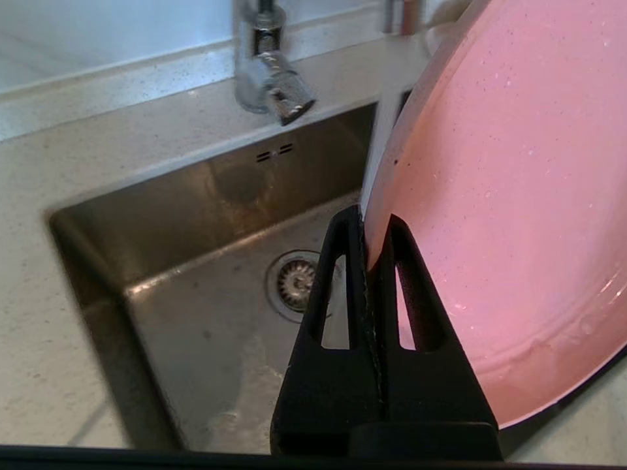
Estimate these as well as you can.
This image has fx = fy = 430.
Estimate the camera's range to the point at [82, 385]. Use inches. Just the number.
13.3

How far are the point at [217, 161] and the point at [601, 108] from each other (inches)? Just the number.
15.9

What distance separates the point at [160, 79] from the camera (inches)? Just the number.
18.9

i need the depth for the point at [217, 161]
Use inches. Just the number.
19.5

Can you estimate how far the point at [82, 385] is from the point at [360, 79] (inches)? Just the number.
18.5

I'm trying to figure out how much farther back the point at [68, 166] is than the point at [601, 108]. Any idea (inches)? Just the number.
11.0

